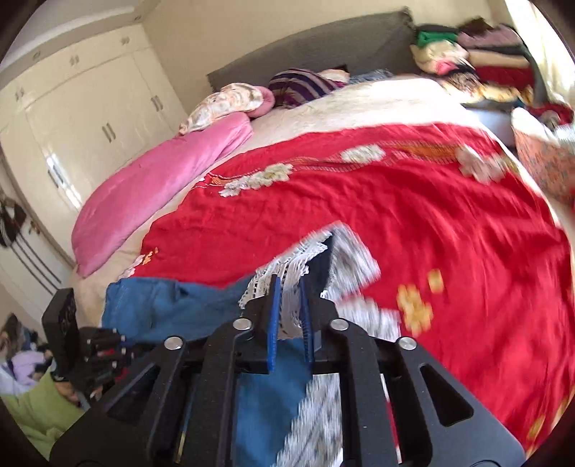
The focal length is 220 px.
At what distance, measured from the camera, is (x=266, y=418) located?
154 millimetres

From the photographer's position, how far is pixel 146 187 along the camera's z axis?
0.748 metres

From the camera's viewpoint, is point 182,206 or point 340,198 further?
point 182,206

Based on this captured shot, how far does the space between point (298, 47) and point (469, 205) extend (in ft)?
6.731

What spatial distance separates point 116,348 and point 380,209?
0.431 meters

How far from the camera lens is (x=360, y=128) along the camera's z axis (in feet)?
1.908

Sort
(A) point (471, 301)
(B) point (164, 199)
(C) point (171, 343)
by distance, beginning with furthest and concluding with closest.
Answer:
(B) point (164, 199), (A) point (471, 301), (C) point (171, 343)

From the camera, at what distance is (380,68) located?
1.366 metres

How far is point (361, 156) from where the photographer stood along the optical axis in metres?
0.447

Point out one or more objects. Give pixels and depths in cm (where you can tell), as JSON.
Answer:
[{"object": "lace hem", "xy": [287, 283]}, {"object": "pink quilt", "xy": [161, 179], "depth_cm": 78.0}]

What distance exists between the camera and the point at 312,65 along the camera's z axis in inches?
61.83

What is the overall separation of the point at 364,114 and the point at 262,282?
0.793 meters

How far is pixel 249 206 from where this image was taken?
1.486ft

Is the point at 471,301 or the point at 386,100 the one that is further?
the point at 386,100

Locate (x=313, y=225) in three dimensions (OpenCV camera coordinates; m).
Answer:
(0.040, -0.005, 0.345)

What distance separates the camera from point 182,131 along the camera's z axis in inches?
46.33

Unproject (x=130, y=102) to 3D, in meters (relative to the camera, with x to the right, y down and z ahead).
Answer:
(-1.887, -1.517, 1.844)

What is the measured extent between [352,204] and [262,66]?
6.867 feet
